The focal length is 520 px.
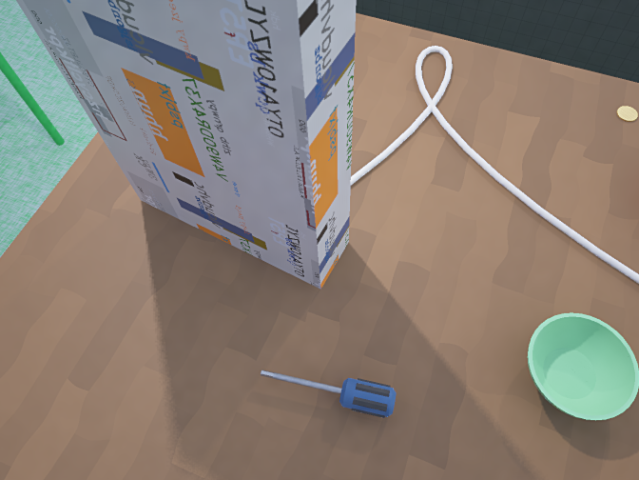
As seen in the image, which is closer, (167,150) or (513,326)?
(167,150)

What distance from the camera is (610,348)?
39.5 centimetres

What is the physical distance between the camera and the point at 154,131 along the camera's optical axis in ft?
1.179

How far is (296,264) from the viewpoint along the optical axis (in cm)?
42.9

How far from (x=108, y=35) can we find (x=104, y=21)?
10 millimetres

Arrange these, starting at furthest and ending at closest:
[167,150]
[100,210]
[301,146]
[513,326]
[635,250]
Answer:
1. [100,210]
2. [635,250]
3. [513,326]
4. [167,150]
5. [301,146]

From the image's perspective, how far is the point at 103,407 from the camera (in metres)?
0.407

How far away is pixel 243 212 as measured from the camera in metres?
0.396

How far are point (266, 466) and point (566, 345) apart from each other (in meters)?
0.254

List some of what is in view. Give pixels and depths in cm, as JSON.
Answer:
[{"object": "coin", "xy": [627, 113], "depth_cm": 52.8}, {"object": "bowl", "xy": [583, 367], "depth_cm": 40.4}, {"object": "screwdriver", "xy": [352, 393], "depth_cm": 38.3}]

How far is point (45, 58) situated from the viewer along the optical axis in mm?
1942

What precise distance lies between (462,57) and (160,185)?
0.363m

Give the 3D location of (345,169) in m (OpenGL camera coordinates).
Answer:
(0.018, 0.049, -0.359)

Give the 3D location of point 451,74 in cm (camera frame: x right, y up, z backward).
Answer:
(14.5, 18.2, -56.5)

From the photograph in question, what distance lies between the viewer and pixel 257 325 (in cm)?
43.5

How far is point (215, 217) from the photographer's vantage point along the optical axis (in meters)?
0.435

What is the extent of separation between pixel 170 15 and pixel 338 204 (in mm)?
179
